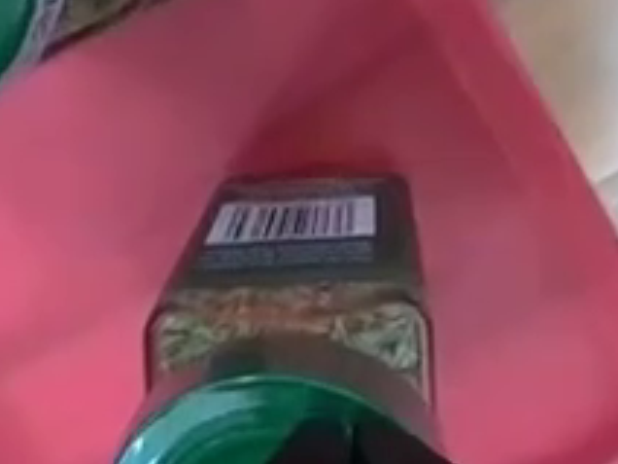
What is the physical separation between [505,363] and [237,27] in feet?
0.323

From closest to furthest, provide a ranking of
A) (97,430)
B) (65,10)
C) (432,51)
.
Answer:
(65,10), (432,51), (97,430)

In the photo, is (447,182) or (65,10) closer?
(65,10)

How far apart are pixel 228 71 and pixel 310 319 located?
0.309ft

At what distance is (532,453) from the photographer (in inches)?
9.10

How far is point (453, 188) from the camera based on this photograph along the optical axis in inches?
8.33

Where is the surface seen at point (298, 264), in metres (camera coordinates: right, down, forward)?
(-0.002, 0.005, 0.142)

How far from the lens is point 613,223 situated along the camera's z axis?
214 millimetres

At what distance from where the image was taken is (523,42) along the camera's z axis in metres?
0.203

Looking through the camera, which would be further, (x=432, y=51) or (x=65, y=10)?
(x=432, y=51)

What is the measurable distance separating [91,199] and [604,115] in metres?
0.115

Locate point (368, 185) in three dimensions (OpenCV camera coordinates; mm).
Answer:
(12, -9, 193)

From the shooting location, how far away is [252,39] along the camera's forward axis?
0.203 meters

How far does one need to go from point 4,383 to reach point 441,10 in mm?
137

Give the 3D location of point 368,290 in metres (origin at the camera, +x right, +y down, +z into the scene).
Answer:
(0.008, 0.008, 0.131)

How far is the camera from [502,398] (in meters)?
0.227

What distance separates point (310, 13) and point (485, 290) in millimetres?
73

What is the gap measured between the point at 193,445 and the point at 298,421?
0.041 ft

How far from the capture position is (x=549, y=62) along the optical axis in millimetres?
204

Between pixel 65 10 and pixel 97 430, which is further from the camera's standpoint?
pixel 97 430

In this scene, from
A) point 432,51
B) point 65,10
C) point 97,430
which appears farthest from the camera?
point 97,430

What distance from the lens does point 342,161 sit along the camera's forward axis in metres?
0.210

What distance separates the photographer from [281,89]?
8.12 inches
